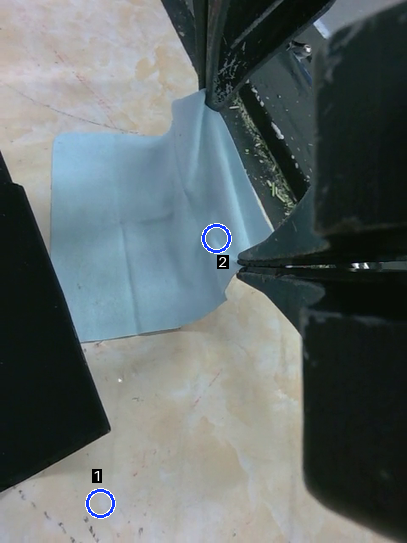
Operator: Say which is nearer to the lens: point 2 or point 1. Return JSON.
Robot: {"answer": "point 1"}
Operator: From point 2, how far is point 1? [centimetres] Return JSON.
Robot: {"answer_cm": 12.1}
